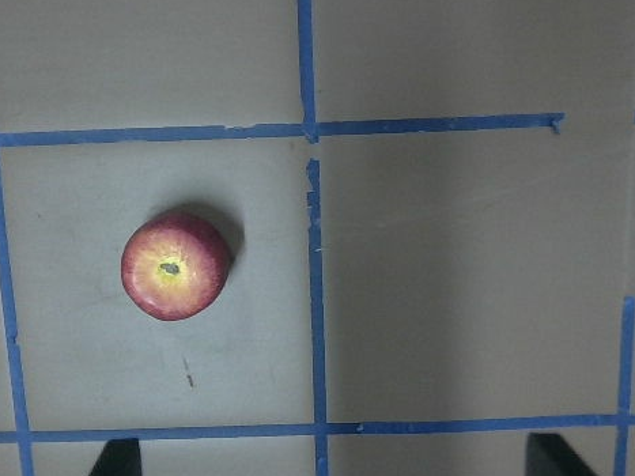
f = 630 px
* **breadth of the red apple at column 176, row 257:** 0.07 metres.
